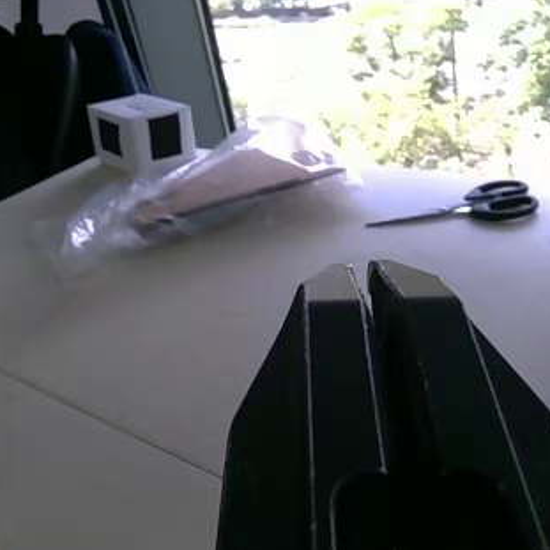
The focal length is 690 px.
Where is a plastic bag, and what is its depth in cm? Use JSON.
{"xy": [278, 156], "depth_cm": 62.9}
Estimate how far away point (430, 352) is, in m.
0.07
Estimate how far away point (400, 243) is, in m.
0.53
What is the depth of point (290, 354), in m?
0.07
